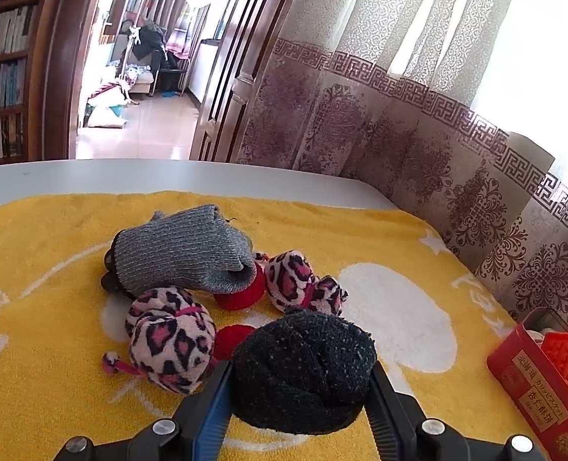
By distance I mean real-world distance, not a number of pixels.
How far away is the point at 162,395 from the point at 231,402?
0.291 ft

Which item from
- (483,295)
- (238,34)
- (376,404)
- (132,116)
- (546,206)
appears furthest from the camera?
(132,116)

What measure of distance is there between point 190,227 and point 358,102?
502mm

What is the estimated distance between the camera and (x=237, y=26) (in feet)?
3.972

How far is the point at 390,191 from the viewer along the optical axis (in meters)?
0.610

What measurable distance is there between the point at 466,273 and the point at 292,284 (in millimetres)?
349

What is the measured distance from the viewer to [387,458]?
2.48 inches

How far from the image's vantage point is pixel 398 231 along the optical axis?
457mm

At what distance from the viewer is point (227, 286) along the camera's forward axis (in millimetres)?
191

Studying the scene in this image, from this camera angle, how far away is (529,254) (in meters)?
0.357

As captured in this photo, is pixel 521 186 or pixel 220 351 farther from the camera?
pixel 521 186

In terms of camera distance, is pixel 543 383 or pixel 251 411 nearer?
pixel 251 411

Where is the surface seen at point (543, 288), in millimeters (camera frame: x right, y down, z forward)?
(440, 75, 383)

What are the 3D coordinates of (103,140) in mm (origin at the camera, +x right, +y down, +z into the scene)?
(-1559, -856, 2305)

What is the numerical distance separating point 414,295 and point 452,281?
0.109 metres

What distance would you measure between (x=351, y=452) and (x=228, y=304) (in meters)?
0.135

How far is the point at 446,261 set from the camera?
0.437 m

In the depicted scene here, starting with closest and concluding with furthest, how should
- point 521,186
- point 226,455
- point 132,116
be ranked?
point 226,455 → point 521,186 → point 132,116

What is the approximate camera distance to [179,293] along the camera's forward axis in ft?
0.583

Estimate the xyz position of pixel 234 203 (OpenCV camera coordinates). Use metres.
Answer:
(-0.062, -0.036, 0.389)

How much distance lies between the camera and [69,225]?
0.261 metres

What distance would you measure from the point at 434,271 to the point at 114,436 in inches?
16.21
